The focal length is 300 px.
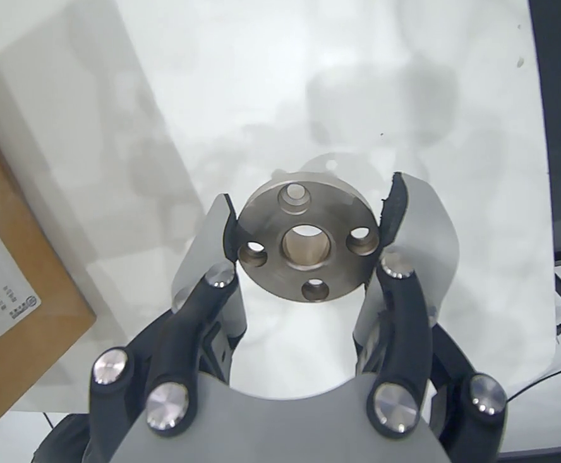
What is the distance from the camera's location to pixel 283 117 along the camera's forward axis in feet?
0.52

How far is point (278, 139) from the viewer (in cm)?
16.5

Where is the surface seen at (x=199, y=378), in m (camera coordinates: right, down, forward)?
(-0.018, 0.032, 0.070)

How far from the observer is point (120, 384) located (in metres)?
0.08

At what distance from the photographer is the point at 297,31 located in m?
0.14

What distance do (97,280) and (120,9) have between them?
0.20 metres

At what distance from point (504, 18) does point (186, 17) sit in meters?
0.15

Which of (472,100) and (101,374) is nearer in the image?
(101,374)

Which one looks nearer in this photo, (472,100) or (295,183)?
(295,183)

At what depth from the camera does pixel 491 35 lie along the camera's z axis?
11.9cm

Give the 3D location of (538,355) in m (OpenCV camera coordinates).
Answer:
(0.171, 0.084, 0.189)

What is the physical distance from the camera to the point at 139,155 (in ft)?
0.62

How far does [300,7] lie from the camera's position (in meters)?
0.13

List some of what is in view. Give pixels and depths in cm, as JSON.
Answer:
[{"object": "metal disc", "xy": [306, 245], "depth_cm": 11.9}]

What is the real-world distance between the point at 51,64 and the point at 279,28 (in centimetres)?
14.6

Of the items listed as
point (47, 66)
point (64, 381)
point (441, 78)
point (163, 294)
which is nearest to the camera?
point (441, 78)

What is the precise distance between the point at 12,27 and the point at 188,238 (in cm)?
17.2

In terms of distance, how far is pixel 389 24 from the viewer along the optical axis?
0.13 metres
